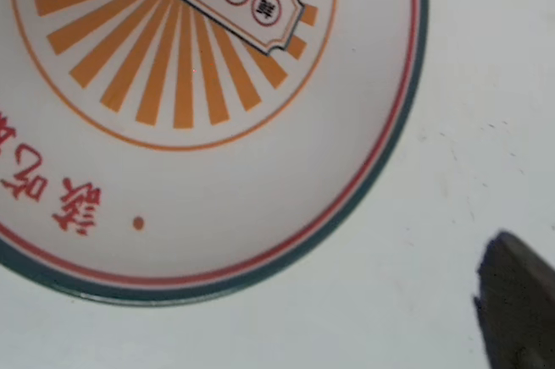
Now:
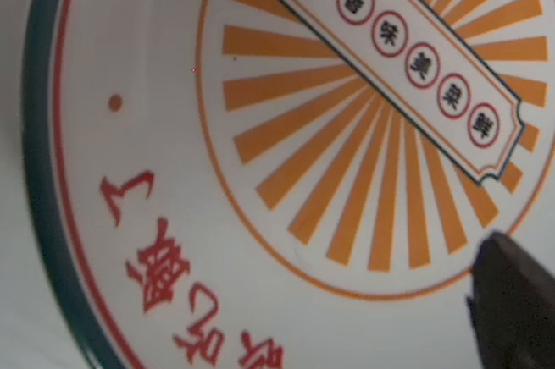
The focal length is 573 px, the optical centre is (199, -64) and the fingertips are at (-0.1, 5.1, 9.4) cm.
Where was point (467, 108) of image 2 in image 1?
out of view
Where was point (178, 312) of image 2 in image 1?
[5, 164]
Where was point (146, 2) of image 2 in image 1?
out of view
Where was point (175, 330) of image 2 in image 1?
[3, 176]
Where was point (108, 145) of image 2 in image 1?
out of view
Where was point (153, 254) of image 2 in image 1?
out of view
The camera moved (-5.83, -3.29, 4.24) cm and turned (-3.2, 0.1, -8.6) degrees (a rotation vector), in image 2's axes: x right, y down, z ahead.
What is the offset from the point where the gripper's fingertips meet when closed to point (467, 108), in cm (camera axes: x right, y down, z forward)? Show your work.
In image 1: out of view, so can't triangulate
Estimated depth ~ 15.6 cm
Right of the camera ~ 7.3 cm
Down from the camera ~ 4.4 cm
Offset = (right, down, depth) - fingertips = (7.3, 4.4, 15.6) - (-0.1, 5.1, 9.4) = (7.4, -0.7, 6.2) cm
Is that point where the fingertips would close? no
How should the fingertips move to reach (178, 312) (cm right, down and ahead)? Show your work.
In image 1: (5, 164)
Lens distortion: small
With the camera's turn undone = (5, 164) rotated by (3.2, -0.1, 8.6) degrees = (-21, 97)
Disparity in y = 97 - 312 = -215 px
Pixels from centre = 97 - (-64) = 161 px
Depth = (focal length * move down - pixels from centre * move ahead) / disparity = (573 * (-3.29) - 161 * 4.24) / (-215) = (-1885.17 - 682.64) / (-215) = -2567.81 / (-215) = 11.9 cm
Right of the camera ~ -0.4 cm
Down from the camera ~ 7.3 cm
Offset = (right, down, depth) - fingertips = (-0.4, 7.3, 11.9) - (-0.1, 5.1, 9.4) = (-0.3, 2.2, 2.5) cm
Is that point where the fingertips would close? no
